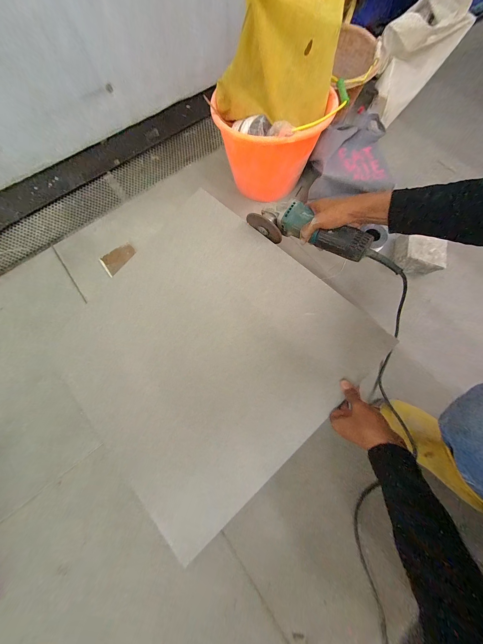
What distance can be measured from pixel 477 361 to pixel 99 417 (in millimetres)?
933

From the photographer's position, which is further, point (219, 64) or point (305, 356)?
point (219, 64)

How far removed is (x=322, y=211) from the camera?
403 mm

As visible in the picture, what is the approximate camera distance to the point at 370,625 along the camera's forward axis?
0.408 m

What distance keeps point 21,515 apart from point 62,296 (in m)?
0.520

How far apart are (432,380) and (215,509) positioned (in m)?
0.572

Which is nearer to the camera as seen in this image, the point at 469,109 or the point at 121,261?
the point at 121,261

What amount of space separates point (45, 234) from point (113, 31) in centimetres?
56.7

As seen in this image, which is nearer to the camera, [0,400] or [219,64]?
[0,400]

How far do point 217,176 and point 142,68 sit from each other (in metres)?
0.336

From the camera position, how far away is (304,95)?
1.617 feet

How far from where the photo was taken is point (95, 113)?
612mm

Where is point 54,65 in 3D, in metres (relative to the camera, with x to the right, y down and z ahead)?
(-0.451, -0.619, 0.508)

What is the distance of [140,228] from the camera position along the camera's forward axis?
68.9 centimetres

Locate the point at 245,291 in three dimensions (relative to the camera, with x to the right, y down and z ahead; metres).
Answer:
(0.009, -0.071, 0.488)

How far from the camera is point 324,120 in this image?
483 millimetres

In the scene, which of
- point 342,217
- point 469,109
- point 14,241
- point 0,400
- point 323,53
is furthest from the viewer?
point 469,109

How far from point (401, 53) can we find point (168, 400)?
123.4cm

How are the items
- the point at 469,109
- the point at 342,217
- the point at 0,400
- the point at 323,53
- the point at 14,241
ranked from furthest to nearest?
1. the point at 469,109
2. the point at 14,241
3. the point at 0,400
4. the point at 323,53
5. the point at 342,217

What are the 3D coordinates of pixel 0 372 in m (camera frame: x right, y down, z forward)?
(-0.627, 0.130, 0.547)

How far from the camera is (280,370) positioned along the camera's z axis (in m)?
0.445

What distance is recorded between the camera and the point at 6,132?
535 millimetres

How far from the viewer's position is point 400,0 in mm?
820
